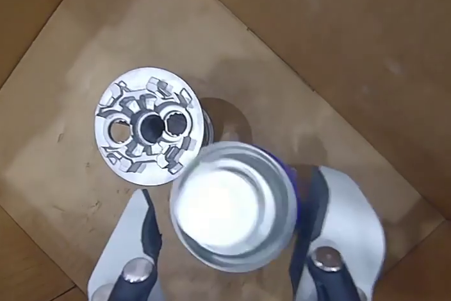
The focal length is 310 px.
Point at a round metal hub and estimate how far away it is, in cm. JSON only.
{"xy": [154, 126], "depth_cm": 16.2}
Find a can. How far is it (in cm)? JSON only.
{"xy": [234, 204], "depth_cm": 10.5}
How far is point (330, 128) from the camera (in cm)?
19.7
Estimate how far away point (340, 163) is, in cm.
19.9
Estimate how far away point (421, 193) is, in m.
0.19
